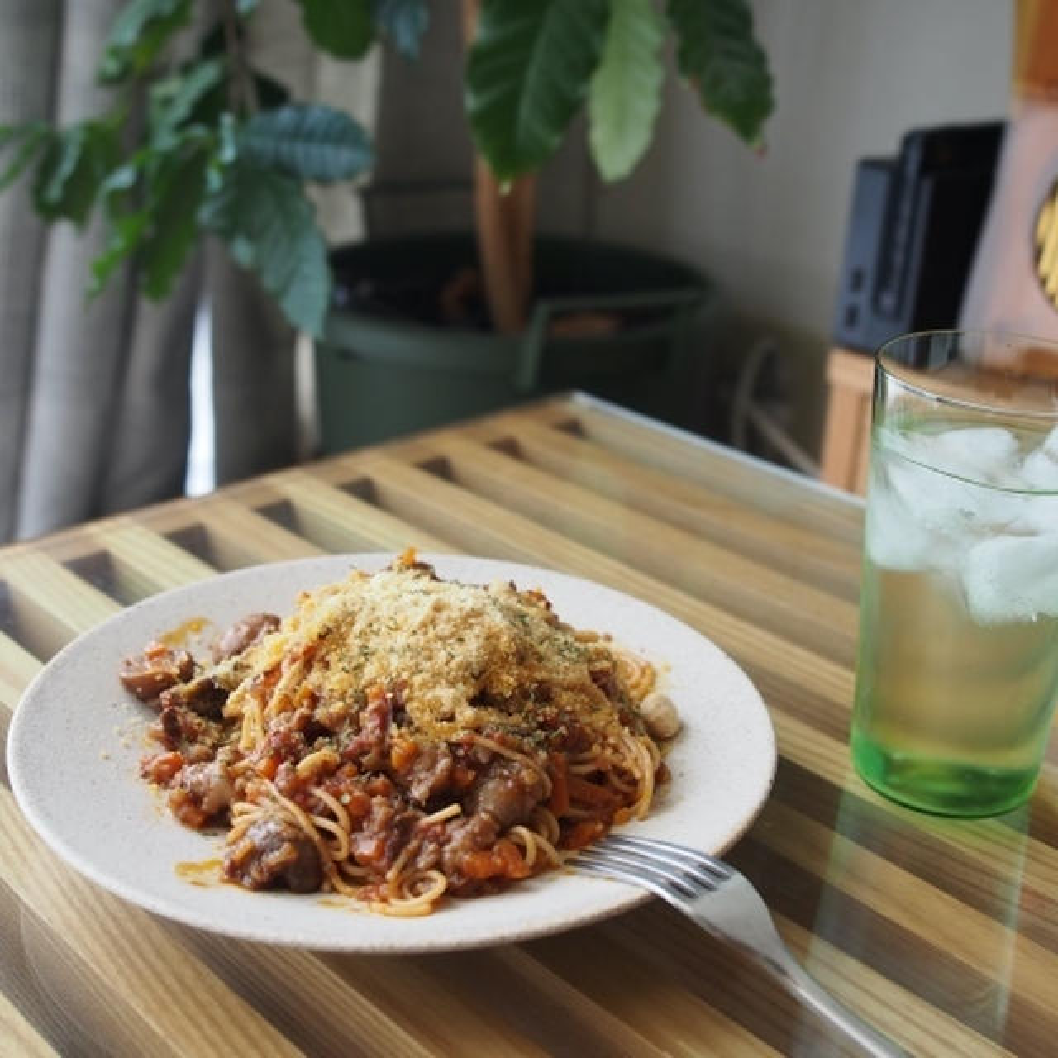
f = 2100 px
Q: Camera distance of the surface at (662, 670), in feet? Number only.
A: 2.9
Q: So which is further, the surface at (447, 210) or the surface at (691, 63)?
A: surface at (447, 210)
Q: Compared with the green planter pot, is the surface at (976, 777) farther from the camera?
A: no
Q: Checking: how far is the large green leaf at (273, 238) from my camera right now, in feet? Number only.
A: 4.4
